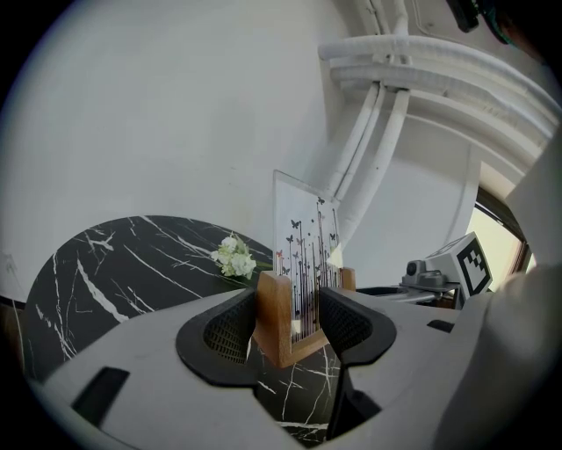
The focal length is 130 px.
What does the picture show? A gripper's two jaws are at a wooden-based holder with a clear decorated panel, near a black marble-patterned round surface with white flowers, in a room with white walls and pipes.
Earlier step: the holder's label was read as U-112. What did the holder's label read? U-112
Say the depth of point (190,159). About 439mm.
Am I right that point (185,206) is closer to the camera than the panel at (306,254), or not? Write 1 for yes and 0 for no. 0
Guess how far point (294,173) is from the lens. About 876mm.
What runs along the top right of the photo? Thick white pipes run there.
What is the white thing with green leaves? It is a small bunch of white flowers.
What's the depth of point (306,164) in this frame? About 910mm.
